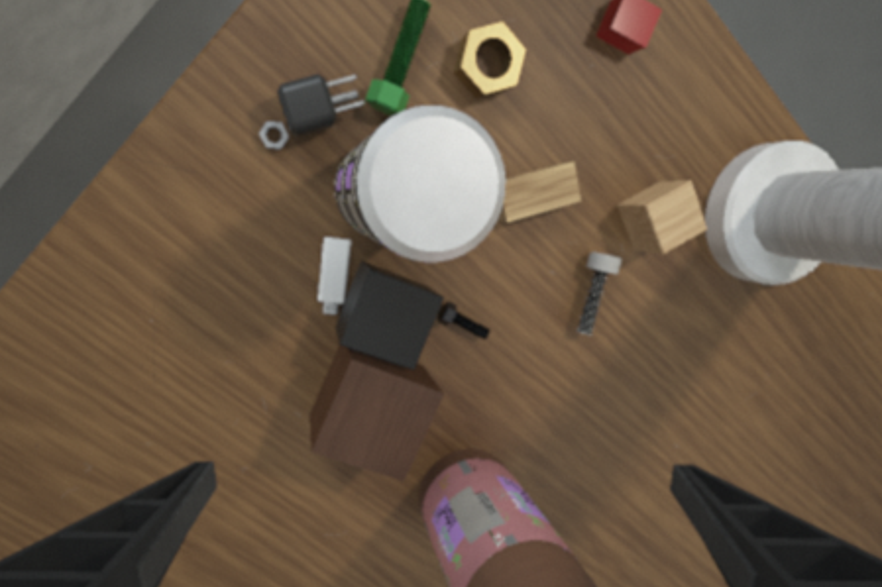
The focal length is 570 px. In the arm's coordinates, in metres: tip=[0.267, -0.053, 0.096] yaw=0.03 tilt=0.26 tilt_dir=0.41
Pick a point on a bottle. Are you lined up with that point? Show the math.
Bottle: pixel (515, 582)
Where the gripper would land: (356, 311)
Gap right in the picture ≈ 0.058 m
Gap up in the picture ≈ -0.107 m
Picture right, in the arm's axes = (cos(yaw), sin(yaw)) = (cos(0.03), sin(0.03)) = (1.000, 0.030)
Picture up, in the arm's axes = (-sin(yaw), cos(yaw)) = (-0.030, 1.000)
Move = gap right · picture right + gap up · picture up = 0.058 · (1.000, 0.030) + (-0.107) · (-0.030, 1.000) = (0.061, -0.105) m
New position = tip + move = (0.267, -0.053) + (0.061, -0.105) = (0.328, -0.158) m
Distance to move = √(0.061² + (-0.105)²) = 0.121 m
Lined up (within 0.02 m)? 0.121 ≥ 0.02, so no
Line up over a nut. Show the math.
Nut: pixel (264, 134)
Where the gripper would land: (356, 311)
Gap right in the picture ≈ -0.042 m
Gap up in the picture ≈ 0.090 m
Picture right, in the arm's axes = (cos(yaw), sin(yaw)) = (cos(0.03), sin(0.03)) = (1.000, 0.030)
Picture up, in the arm's axes = (-sin(yaw), cos(yaw)) = (-0.030, 1.000)
Move = gap right · picture right + gap up · picture up = -0.042 · (1.000, 0.030) + 0.090 · (-0.030, 1.000) = (-0.045, 0.089) m
New position = tip + move = (0.267, -0.053) + (-0.045, 0.089) = (0.222, 0.036) m
Distance to move = √((-0.045)² + 0.089²) = 0.100 m
Lined up to begin with (within 0.02 m)? 0.100 ≥ 0.02, so no
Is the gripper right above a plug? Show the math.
Plug: pixel (332, 273)
Where the gripper would land: (356, 311)
Gap right in the picture ≈ -0.010 m
Gap up in the picture ≈ 0.015 m
Picture right, in the arm's axes = (cos(yaw), sin(yaw)) = (cos(0.03), sin(0.03)) = (1.000, 0.030)
Picture up, in the arm's axes = (-sin(yaw), cos(yaw)) = (-0.030, 1.000)
Move = gap right · picture right + gap up · picture up = -0.010 · (1.000, 0.030) + 0.015 · (-0.030, 1.000) = (-0.010, 0.015) m
New position = tip + move = (0.267, -0.053) + (-0.010, 0.015) = (0.257, -0.038) m
Distance to move = √((-0.010)² + 0.015²) = 0.018 m
Lined up (within 0.02 m)? 0.018 < 0.02, so yes
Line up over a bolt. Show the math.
Bolt: pixel (460, 320)
Where the gripper would land: (356, 311)
Gap right in the picture ≈ 0.065 m
Gap up in the picture ≈ -0.015 m
Picture right, in the arm's axes = (cos(yaw), sin(yaw)) = (cos(0.03), sin(0.03)) = (1.000, 0.030)
Picture up, in the arm's axes = (-sin(yaw), cos(yaw)) = (-0.030, 1.000)
Move = gap right · picture right + gap up · picture up = 0.065 · (1.000, 0.030) + (-0.015) · (-0.030, 1.000) = (0.065, -0.013) m
New position = tip + move = (0.267, -0.053) + (0.065, -0.013) = (0.332, -0.066) m
Distance to move = √(0.065² + (-0.013)²) = 0.066 m
Lined up to begin with (within 0.02 m)? 0.066 ≥ 0.02, so no
